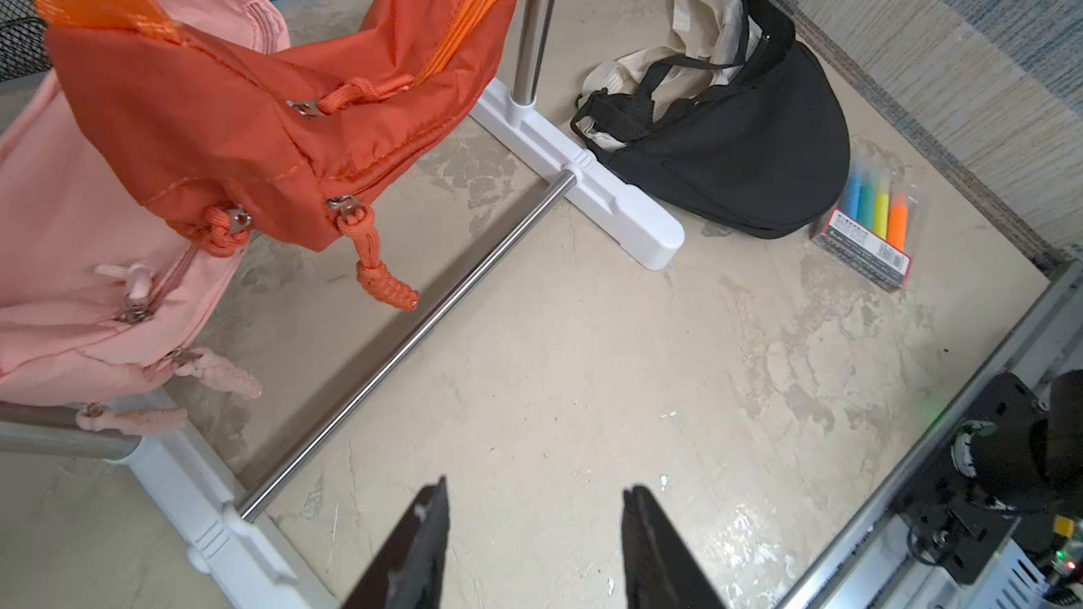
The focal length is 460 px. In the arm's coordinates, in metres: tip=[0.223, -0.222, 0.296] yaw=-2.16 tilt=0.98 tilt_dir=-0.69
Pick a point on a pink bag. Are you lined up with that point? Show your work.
Pink bag: at (44, 252)
Going straight down, the gripper lands at: (484, 523)
Error right in the image ≈ -0.245 m
Error up in the image ≈ 0.118 m
Image right, in the arm's axes = (cos(yaw), sin(yaw)) = (cos(-2.16), sin(-2.16)) = (-0.556, -0.831)
Image up, in the arm's axes = (-sin(yaw), cos(yaw)) = (0.831, -0.556)
Move = error right × image right + error up × image up = -0.245 × (-0.556, -0.831) + 0.118 × (0.831, -0.556) = (0.234, 0.138) m
Goal = tip + move = (0.223, -0.222) + (0.234, 0.138) = (0.457, -0.084) m
Distance to move = √(0.234² + 0.138²) = 0.272 m
Lined up (within 0.02 m)? 0.272 ≥ 0.02, so no
